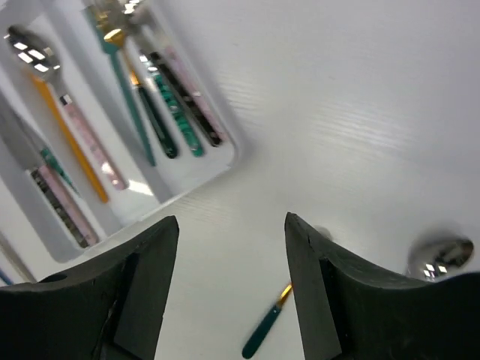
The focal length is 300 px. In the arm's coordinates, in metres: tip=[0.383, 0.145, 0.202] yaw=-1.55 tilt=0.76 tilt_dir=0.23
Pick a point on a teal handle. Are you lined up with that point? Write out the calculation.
Teal handle: pixel (115, 64)
Spot straight below the gripper: (267, 178)
Offset right in the picture: about -0.163 m
Offset up in the picture: about 0.124 m
Picture right, in the arm's axes = (cos(yaw), sin(yaw)) = (cos(-1.55), sin(-1.55)) = (0.021, -1.000)
Picture up, in the arm's axes = (-sin(yaw), cos(yaw)) = (1.000, 0.021)
Move = offset right * picture right + offset up * picture up = -0.163 * (0.021, -1.000) + 0.124 * (1.000, 0.021) = (0.121, 0.166) m
Target = tip + move = (0.383, 0.145) + (0.121, 0.166) = (0.504, 0.311) m
Distance to move = sqrt(0.121^2 + 0.166^2) = 0.205 m
Lined up (within 0.02 m)? 0.205 >= 0.02, so no
